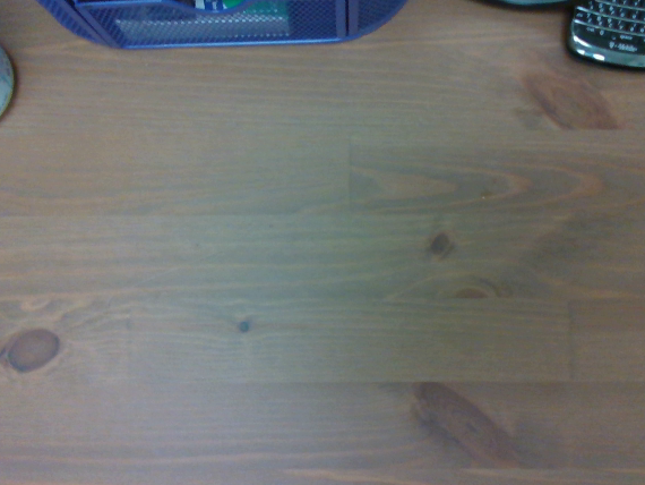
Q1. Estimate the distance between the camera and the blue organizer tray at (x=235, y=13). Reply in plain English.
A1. From the viewpoint of this photo, the blue organizer tray at (x=235, y=13) is 354 mm away.

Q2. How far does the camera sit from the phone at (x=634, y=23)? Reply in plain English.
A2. From the viewpoint of this photo, the phone at (x=634, y=23) is 367 mm away.

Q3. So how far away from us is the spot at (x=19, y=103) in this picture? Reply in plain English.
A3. The spot at (x=19, y=103) has a depth from the camera of 386 mm.

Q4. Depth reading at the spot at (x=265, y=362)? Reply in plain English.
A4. The camera is separated from the spot at (x=265, y=362) by 369 mm.

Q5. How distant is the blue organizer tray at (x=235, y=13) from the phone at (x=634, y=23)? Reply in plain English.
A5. The segment joining the phone at (x=634, y=23) and the blue organizer tray at (x=235, y=13) has a length of 210 mm.

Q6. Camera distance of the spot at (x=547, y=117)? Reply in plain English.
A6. Measured from the camera, the spot at (x=547, y=117) is 377 mm away.

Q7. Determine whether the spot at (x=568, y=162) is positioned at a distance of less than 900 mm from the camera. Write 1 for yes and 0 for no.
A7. 1

